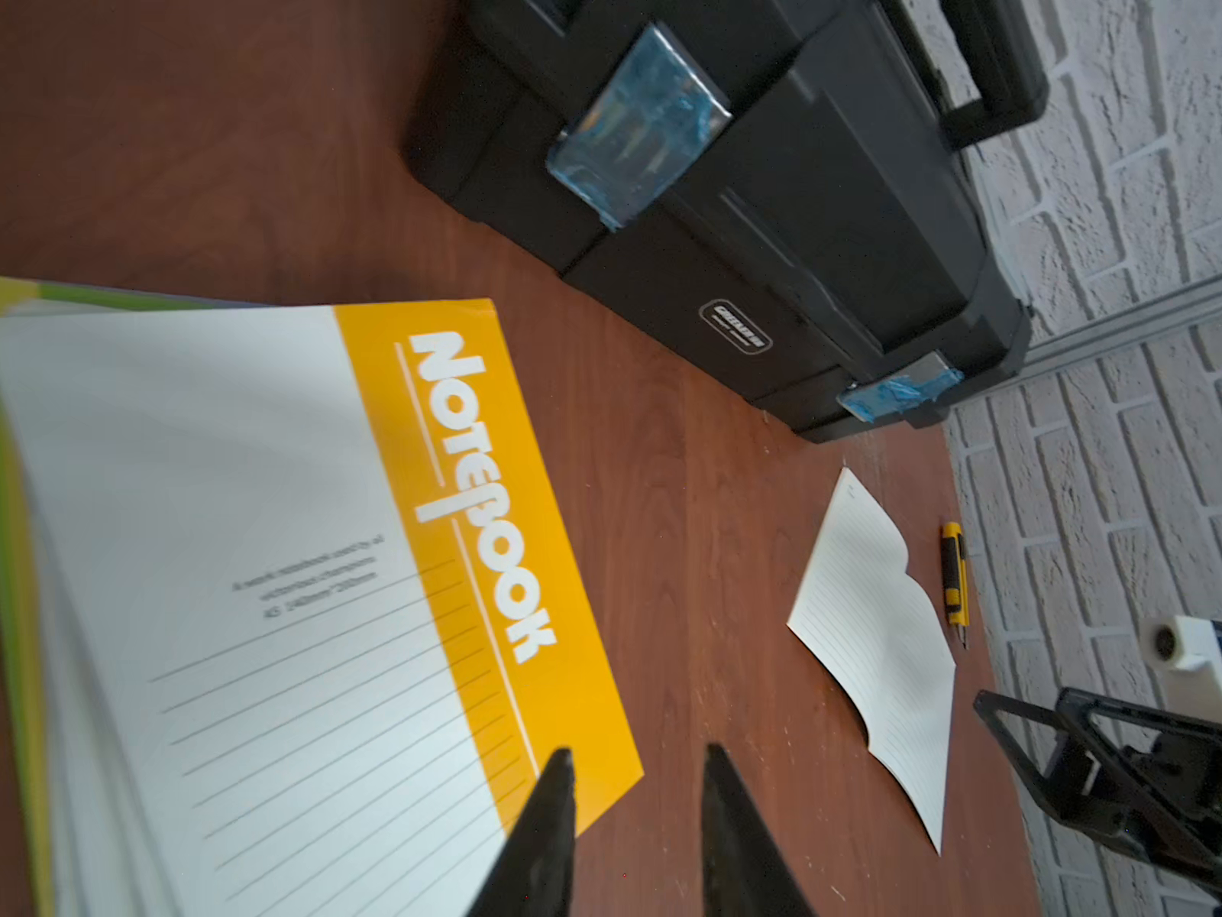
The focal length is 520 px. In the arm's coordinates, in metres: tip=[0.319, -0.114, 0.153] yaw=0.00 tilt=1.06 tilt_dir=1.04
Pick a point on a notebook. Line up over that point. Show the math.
Notebook: at (315, 654)
Spot straight below the gripper: (417, 735)
Error right in the image ≈ -0.035 m
Error up in the image ≈ 0.023 m
Image right, in the arm's axes = (cos(yaw), sin(yaw)) = (cos(0.00), sin(0.00)) = (1.000, 0.000)
Image up, in the arm's axes = (-sin(yaw), cos(yaw)) = (0.000, 1.000)
Move = error right * image right + error up * image up = -0.035 * (1.000, 0.000) + 0.023 * (0.000, 1.000) = (-0.035, 0.023) m
New position = tip + move = (0.319, -0.114) + (-0.035, 0.023) = (0.284, -0.091) m
Length of the move = sqrt((-0.035)^2 + 0.023^2) = 0.042 m
Lined up before moving (within 0.02 m)? 0.042 >= 0.02, so no
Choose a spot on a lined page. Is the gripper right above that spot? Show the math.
Lined page: at (249, 584)
Spot straight below the gripper: (417, 735)
Error right in the image ≈ -0.056 m
Error up in the image ≈ 0.041 m
Image right, in the arm's axes = (cos(yaw), sin(yaw)) = (cos(0.00), sin(0.00)) = (1.000, 0.000)
Image up, in the arm's axes = (-sin(yaw), cos(yaw)) = (0.000, 1.000)
Move = error right * image right + error up * image up = -0.056 * (1.000, 0.000) + 0.041 * (0.000, 1.000) = (-0.056, 0.041) m
New position = tip + move = (0.319, -0.114) + (-0.056, 0.041) = (0.263, -0.073) m
Length of the move = sqrt((-0.056)^2 + 0.041^2) = 0.069 m
Lined up (within 0.02 m)? 0.069 >= 0.02, so no
